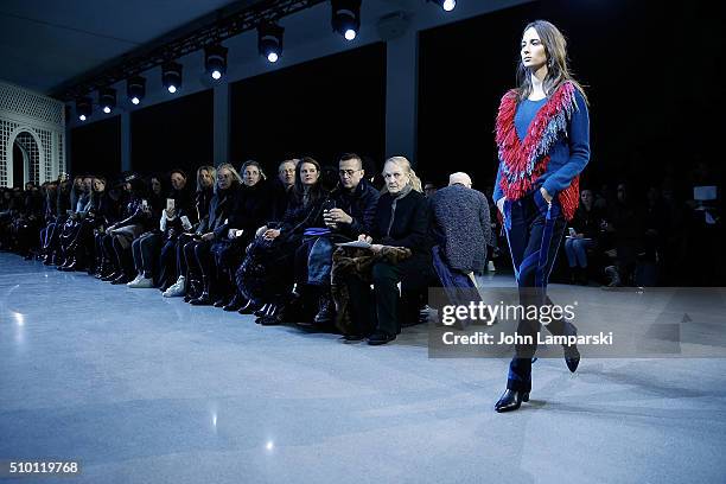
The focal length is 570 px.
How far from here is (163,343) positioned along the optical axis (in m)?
3.07

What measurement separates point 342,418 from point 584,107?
132cm

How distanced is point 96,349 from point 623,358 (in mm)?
2673

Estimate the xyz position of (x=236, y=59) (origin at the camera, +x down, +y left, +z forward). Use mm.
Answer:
(-3195, 2217, 9922)

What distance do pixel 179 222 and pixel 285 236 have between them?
1.72 m

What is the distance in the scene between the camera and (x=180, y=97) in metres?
11.4

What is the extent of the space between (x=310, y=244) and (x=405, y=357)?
111 centimetres

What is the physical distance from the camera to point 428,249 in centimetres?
339

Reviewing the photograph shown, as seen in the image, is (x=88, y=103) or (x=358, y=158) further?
(x=88, y=103)

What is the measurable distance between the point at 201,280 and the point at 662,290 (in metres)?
4.18

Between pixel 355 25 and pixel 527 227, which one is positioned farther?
pixel 355 25

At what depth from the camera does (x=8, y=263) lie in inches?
287

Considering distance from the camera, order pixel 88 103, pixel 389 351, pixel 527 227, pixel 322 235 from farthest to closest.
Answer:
pixel 88 103 → pixel 322 235 → pixel 389 351 → pixel 527 227

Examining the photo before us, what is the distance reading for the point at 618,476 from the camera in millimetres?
1500

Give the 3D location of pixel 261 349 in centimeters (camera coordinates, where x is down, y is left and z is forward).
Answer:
(56, 53, 297)

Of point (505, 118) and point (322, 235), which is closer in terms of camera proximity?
point (505, 118)

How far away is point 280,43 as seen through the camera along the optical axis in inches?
289

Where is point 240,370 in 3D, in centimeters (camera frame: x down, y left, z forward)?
(58, 55, 254)

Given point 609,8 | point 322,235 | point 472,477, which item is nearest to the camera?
point 472,477

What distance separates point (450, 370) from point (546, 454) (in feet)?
3.09

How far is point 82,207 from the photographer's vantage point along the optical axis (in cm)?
690

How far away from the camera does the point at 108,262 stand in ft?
19.6

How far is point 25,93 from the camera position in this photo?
43.7 ft
